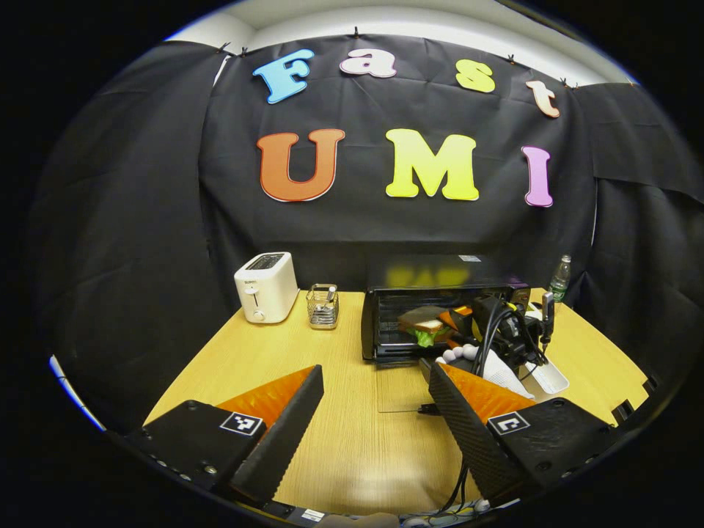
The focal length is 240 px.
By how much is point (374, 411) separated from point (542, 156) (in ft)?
3.79

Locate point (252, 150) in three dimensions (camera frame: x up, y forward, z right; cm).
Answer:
(47.8, 72.6, -38.5)

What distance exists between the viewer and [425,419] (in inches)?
11.64

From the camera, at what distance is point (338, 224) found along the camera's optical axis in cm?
79.2

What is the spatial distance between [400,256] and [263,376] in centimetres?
45.2

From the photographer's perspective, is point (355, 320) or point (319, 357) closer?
point (319, 357)

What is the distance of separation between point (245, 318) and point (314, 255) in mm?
345

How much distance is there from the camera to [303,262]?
83.1 cm

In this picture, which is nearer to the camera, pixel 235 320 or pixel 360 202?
pixel 235 320

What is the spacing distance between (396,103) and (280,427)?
0.99 metres

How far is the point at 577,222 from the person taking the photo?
696 mm

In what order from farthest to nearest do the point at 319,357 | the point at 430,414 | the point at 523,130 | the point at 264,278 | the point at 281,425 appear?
the point at 523,130
the point at 264,278
the point at 319,357
the point at 430,414
the point at 281,425

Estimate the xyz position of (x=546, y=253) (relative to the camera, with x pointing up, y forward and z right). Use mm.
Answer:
(62, 776, 859)

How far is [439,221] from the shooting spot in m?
0.78

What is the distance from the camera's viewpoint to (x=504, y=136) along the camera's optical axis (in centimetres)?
65.8

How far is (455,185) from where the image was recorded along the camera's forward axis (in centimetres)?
75.5

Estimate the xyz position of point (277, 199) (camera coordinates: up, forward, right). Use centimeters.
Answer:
(26.1, 77.9, -27.0)

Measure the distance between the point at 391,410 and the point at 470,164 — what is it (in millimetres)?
908

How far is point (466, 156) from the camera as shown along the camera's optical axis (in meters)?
0.72

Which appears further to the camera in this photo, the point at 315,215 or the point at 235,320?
the point at 315,215

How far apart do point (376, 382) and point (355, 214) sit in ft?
1.96

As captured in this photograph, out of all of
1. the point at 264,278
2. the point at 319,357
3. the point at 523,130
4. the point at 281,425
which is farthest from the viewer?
the point at 523,130

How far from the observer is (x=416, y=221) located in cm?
78.2
